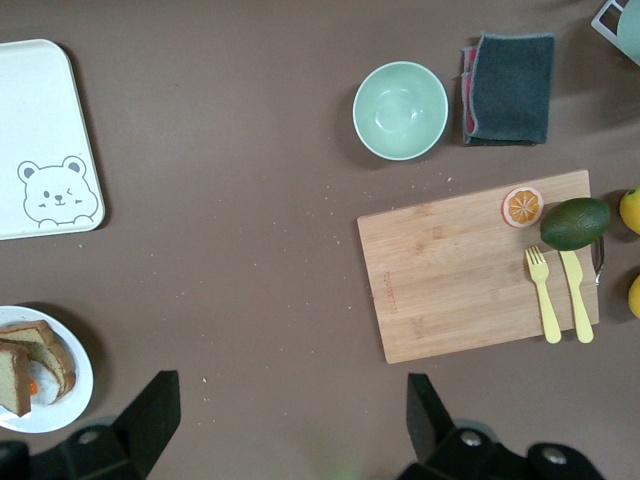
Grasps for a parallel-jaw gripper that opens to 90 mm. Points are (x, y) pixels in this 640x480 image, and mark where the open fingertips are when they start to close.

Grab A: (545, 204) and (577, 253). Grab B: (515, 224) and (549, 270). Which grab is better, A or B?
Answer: A

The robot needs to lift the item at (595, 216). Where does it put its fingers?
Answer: [[551, 250], [592, 193]]

